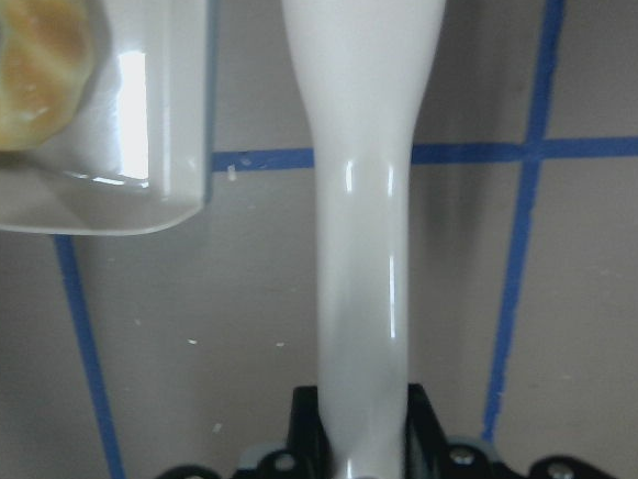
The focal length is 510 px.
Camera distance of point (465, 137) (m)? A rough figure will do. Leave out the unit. 0.25
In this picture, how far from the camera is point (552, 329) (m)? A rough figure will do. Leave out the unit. 0.29
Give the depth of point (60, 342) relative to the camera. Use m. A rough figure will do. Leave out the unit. 0.30
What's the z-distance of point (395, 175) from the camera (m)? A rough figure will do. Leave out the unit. 0.12
